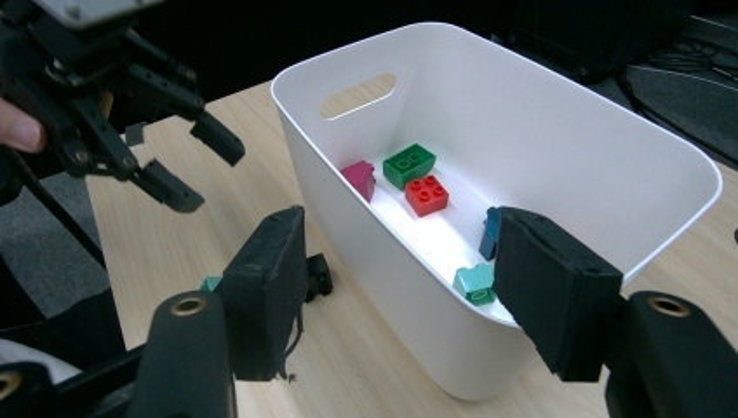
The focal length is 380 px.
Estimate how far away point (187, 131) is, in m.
0.489
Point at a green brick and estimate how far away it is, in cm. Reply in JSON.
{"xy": [408, 164], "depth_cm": 39.3}
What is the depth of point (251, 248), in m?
0.077
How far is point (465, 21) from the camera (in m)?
1.489
